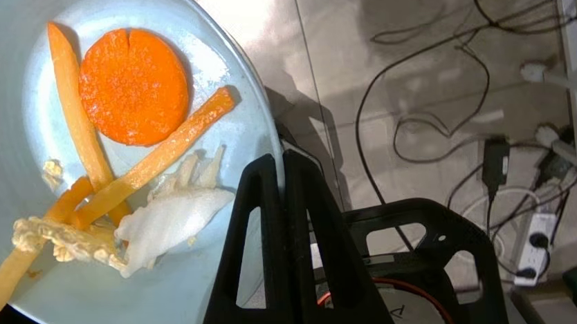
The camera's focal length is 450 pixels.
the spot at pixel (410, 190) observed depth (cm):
119.1
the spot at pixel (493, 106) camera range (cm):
111.4
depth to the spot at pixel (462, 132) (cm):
113.9
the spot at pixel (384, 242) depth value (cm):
119.8
